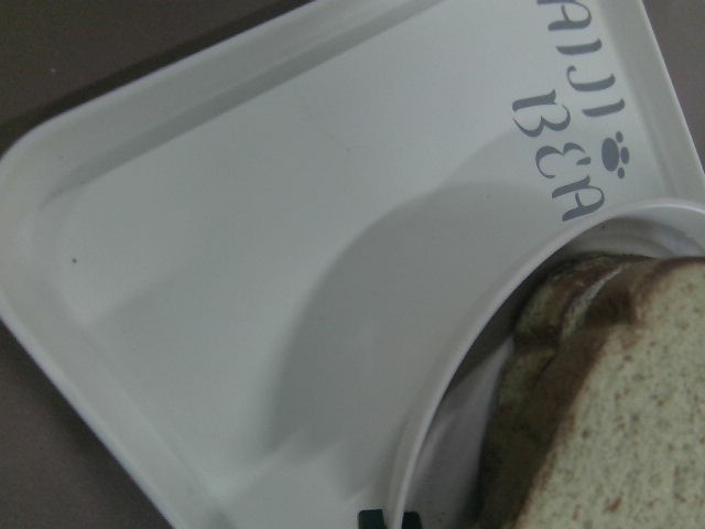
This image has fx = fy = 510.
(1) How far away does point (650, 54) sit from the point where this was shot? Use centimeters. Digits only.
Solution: 24
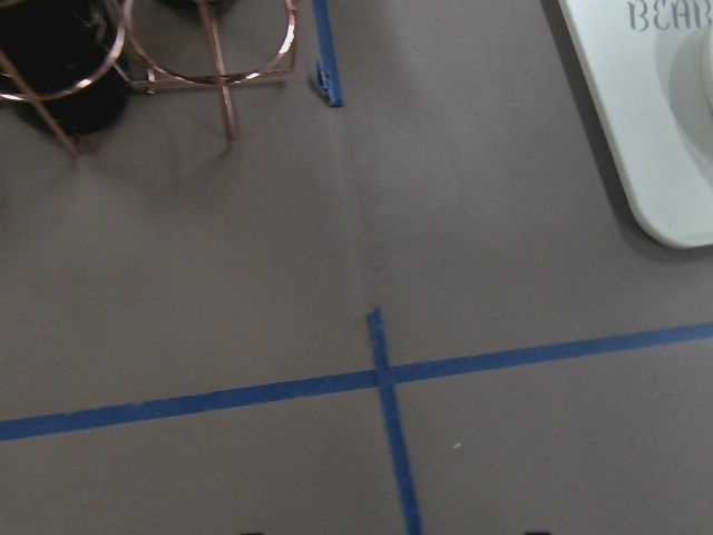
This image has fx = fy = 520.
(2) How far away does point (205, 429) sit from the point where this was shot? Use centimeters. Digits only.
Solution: 28
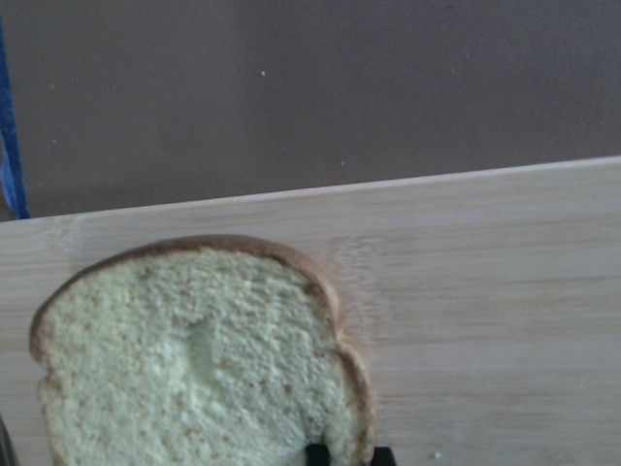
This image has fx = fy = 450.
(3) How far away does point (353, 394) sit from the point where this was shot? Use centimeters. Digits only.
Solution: 14
